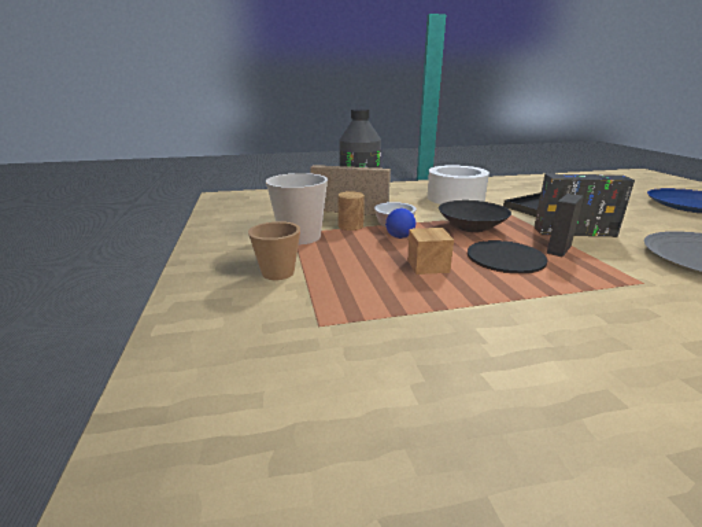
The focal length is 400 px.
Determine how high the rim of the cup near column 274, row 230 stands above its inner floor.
~48 mm
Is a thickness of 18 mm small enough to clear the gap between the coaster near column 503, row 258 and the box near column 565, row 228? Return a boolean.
false
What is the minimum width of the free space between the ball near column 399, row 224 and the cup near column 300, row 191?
~83 mm
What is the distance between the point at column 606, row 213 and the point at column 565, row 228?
~108 mm
